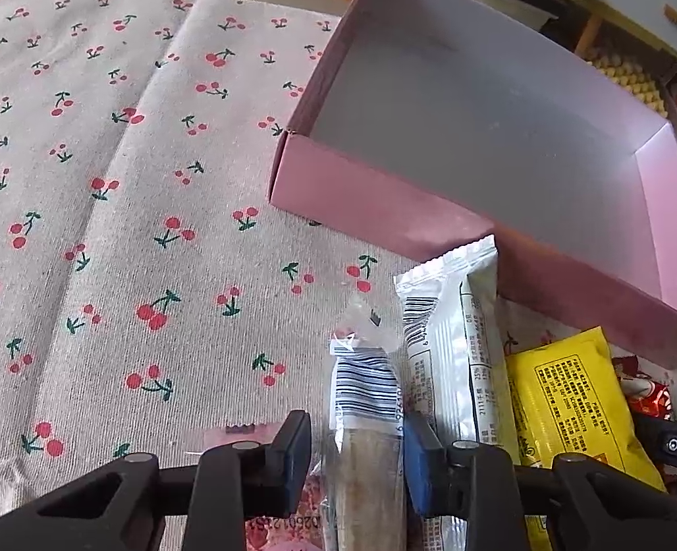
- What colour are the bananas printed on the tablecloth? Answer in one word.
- Cherries
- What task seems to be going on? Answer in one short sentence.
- The gripper seems to be picking up packaged snacks, likely to put them in the box.
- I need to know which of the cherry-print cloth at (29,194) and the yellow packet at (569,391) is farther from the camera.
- The cherry-print cloth.
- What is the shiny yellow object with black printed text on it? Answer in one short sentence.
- It is a sealed packet.
